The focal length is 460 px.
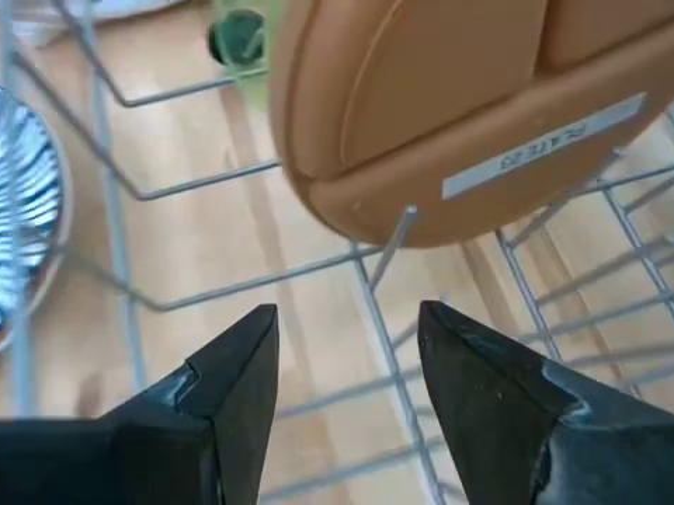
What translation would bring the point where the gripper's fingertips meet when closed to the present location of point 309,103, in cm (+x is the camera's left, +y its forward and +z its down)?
(1.1, 2.0, -6.1)

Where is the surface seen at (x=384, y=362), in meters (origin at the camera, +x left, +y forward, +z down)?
(-0.027, 0.268, 0.064)

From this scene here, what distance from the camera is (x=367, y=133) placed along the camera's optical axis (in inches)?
5.62

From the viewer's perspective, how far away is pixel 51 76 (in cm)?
33.4

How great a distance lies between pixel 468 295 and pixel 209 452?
9.58 inches

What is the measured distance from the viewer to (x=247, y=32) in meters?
0.33

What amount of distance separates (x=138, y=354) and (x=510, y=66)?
0.792 feet

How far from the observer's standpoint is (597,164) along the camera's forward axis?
20.8cm

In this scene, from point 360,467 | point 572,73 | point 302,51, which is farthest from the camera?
point 360,467

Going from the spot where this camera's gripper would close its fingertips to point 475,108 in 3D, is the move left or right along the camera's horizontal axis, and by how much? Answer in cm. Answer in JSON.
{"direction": "right", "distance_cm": 4.3}

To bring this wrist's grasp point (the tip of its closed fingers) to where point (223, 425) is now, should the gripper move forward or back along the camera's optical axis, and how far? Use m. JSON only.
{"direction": "back", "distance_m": 0.045}

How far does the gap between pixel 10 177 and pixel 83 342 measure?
11.2cm

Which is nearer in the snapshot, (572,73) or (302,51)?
(302,51)

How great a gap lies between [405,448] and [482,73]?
0.644 ft

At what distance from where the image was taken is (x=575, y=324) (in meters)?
0.28

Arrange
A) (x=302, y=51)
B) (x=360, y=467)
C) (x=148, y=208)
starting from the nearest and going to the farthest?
(x=302, y=51)
(x=360, y=467)
(x=148, y=208)

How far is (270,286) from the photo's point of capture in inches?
11.10

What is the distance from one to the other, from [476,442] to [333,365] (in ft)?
0.63

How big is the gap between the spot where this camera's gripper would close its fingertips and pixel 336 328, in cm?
16.7

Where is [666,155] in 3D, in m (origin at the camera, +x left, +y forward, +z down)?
(-0.221, 0.319, -0.066)

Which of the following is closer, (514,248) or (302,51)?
(302,51)

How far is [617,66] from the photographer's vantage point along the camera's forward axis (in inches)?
6.29

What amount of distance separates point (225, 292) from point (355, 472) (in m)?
0.13

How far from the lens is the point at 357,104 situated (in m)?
0.13

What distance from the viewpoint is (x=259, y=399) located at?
0.09m

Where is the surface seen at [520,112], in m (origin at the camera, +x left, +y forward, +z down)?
(-0.062, 0.159, -0.048)

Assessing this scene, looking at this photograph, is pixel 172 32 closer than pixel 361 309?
No
